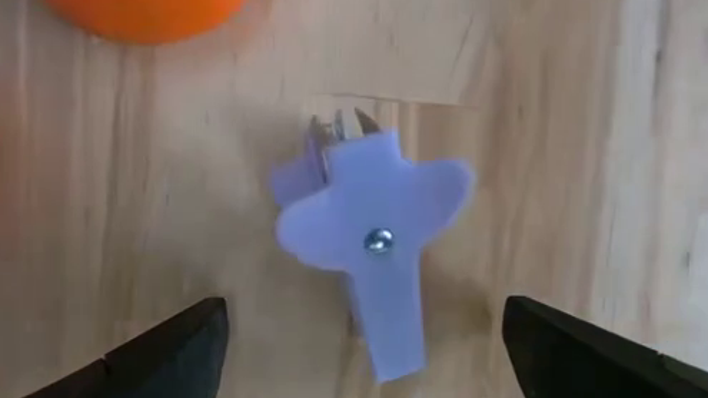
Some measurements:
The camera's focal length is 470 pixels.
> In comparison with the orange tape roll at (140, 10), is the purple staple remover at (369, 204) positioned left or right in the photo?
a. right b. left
a
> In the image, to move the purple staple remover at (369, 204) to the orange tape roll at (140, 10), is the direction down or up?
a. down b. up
b
